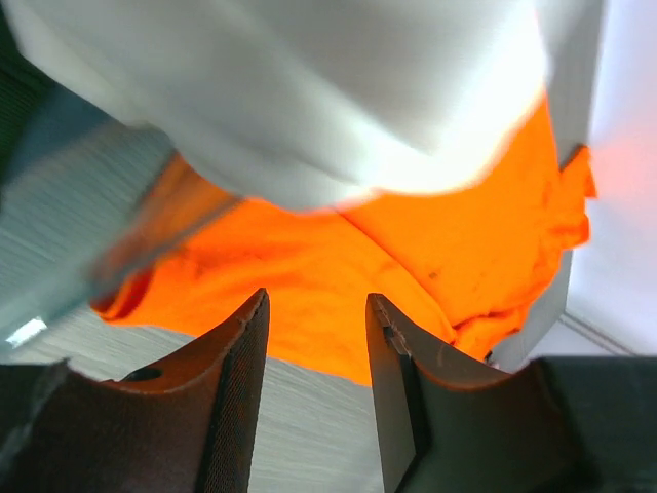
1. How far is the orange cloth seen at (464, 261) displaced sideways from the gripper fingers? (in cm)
14.7cm right.
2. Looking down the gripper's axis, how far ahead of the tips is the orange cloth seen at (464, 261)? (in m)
0.177m.
